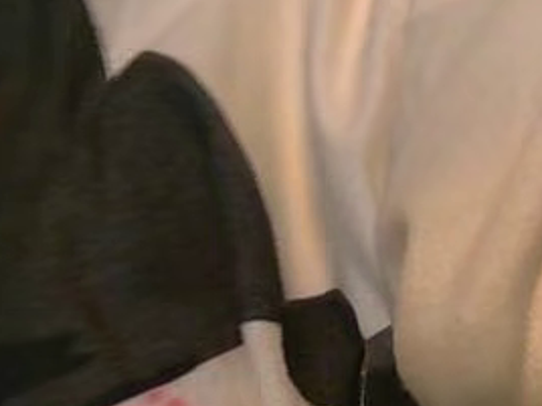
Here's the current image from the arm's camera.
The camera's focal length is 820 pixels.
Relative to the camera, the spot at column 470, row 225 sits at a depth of 2.4 in.
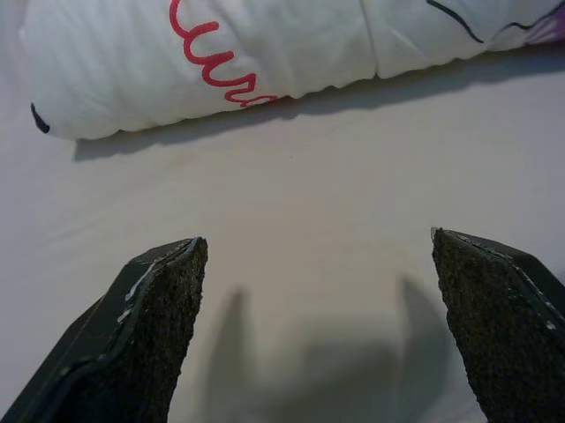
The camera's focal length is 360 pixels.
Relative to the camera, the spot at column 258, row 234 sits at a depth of 6.8 in.
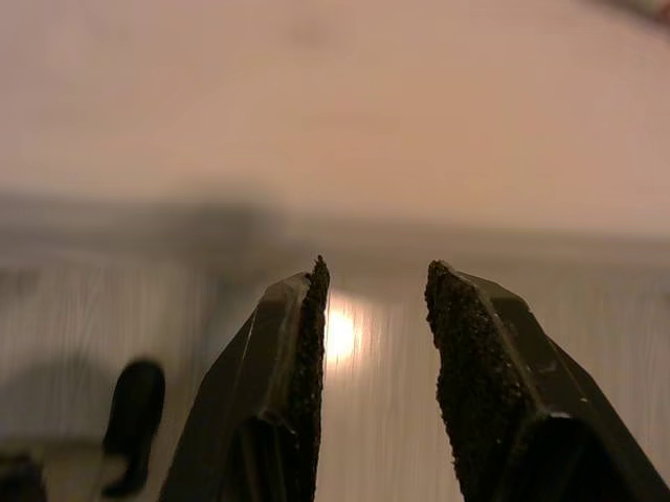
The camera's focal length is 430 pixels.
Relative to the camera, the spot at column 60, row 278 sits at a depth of 25.3 in.
